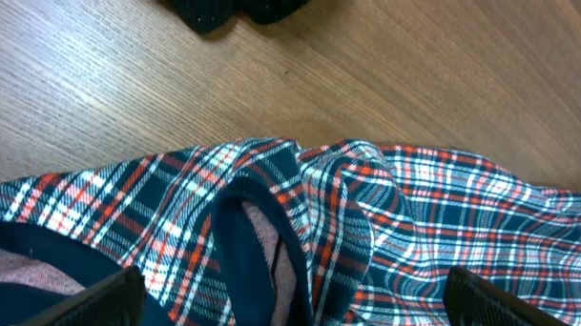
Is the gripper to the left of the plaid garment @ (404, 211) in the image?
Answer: yep
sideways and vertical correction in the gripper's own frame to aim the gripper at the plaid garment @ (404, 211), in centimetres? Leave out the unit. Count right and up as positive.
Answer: [8.4, -6.1]
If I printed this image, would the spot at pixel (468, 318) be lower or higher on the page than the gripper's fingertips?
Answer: lower
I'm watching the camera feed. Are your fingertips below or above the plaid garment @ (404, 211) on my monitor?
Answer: below
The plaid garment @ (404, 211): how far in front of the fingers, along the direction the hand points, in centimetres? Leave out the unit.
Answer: 13.3
